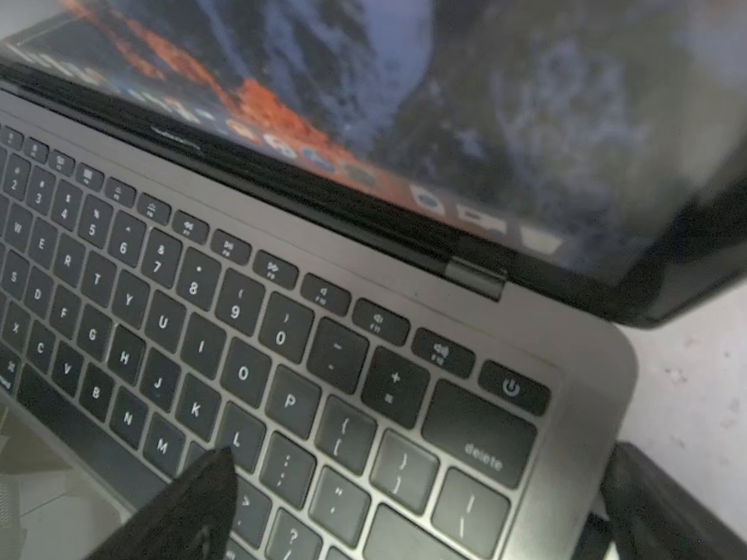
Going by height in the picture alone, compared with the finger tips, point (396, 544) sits lower.
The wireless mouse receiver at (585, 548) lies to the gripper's right.
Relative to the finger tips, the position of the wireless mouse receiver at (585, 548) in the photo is lower.
